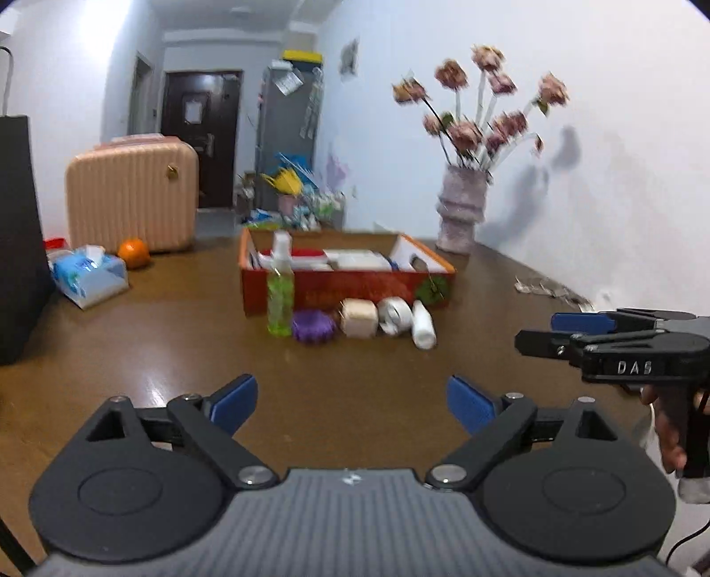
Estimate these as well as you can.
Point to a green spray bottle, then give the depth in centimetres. <281, 293>, 38.3 centimeters
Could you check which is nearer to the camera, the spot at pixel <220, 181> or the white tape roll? the white tape roll
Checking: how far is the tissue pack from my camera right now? 38.3 centimeters
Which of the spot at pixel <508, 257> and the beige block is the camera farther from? the spot at pixel <508, 257>
